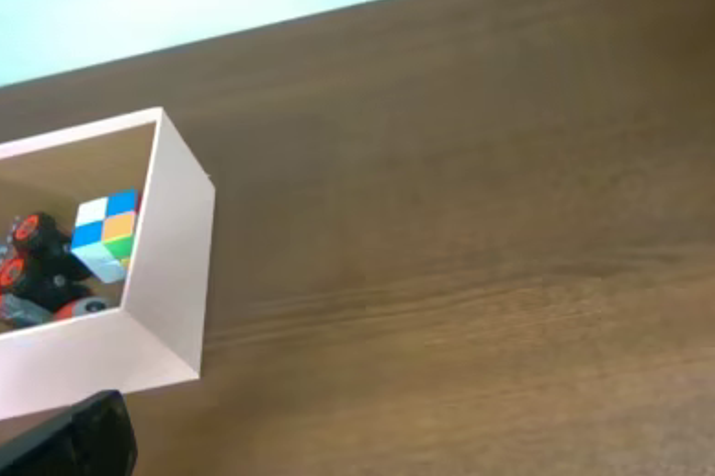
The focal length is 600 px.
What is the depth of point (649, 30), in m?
0.592
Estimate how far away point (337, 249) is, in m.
0.484
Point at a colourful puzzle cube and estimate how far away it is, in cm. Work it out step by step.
Pixel: (103, 226)
Opposite edges: (98, 277), (108, 197)
Span in pixels = sqrt((108 - 98)^2 + (277 - 197)^2) = 81 px
Real span: about 6.6 cm
Depth = focal length * real span / span in pixels = 600 * 6.6 / 81 = 48.9 cm
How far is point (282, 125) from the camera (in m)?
0.591
